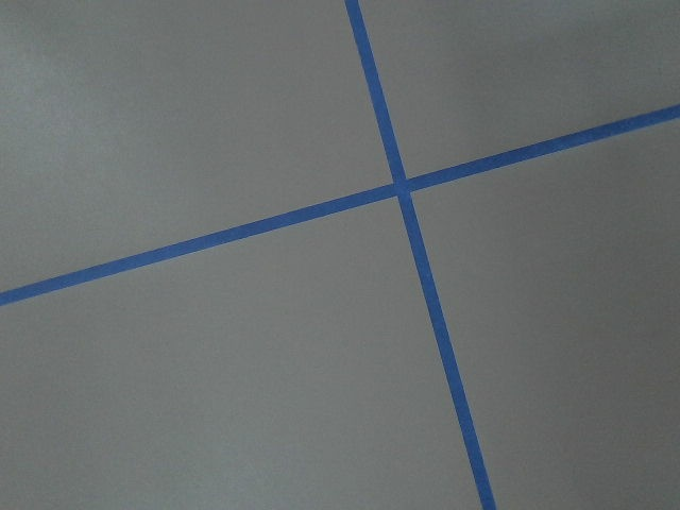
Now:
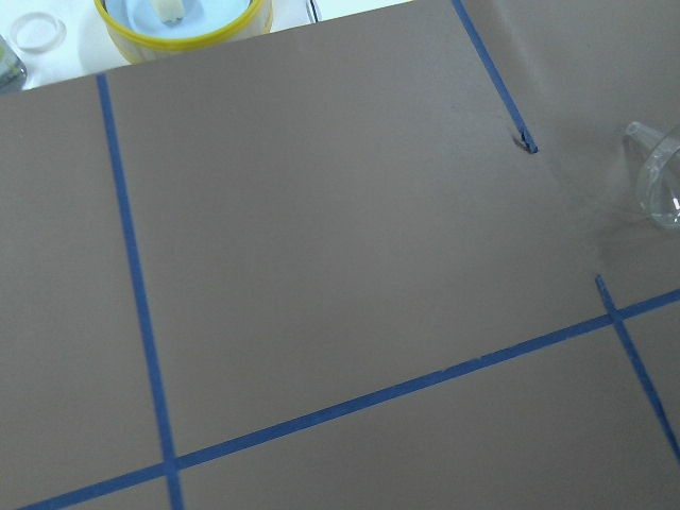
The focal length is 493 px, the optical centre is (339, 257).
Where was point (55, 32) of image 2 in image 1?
out of view
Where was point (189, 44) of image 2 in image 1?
out of view
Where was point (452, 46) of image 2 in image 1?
out of view
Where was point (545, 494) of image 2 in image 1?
out of view
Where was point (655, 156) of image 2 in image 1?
out of view
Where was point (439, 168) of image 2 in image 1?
out of view
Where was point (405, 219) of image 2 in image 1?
out of view
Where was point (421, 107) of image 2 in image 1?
out of view
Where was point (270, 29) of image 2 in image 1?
out of view
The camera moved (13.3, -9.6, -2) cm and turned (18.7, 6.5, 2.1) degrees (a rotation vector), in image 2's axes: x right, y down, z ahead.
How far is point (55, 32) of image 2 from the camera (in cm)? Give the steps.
In image 1: out of view, so can't triangulate
Depth ≈ 58.8 cm
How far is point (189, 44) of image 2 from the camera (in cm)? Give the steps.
In image 1: out of view, so can't triangulate
Depth ≈ 52.9 cm
